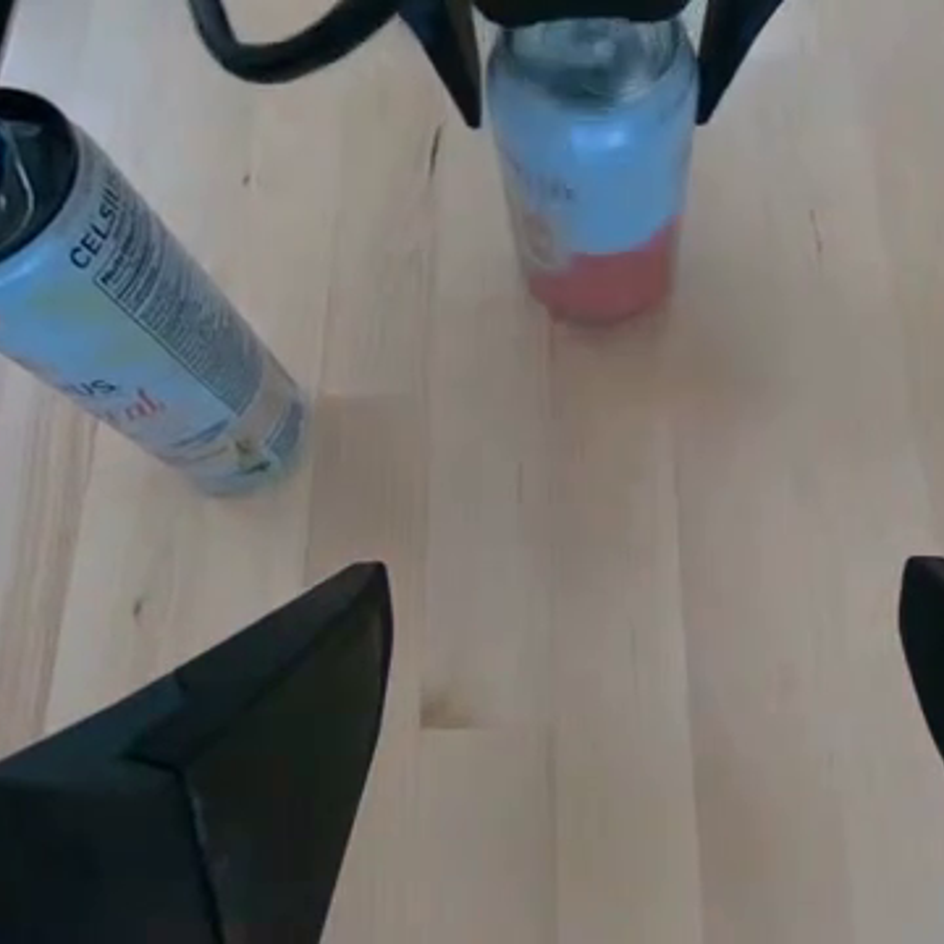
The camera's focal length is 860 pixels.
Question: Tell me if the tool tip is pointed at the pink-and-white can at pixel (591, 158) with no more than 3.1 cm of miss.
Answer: no

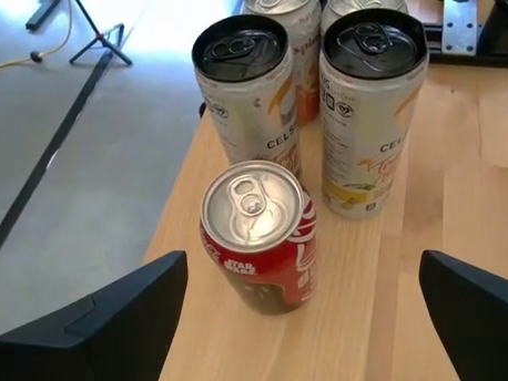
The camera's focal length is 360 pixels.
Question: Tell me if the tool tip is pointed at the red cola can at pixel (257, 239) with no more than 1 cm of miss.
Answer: no

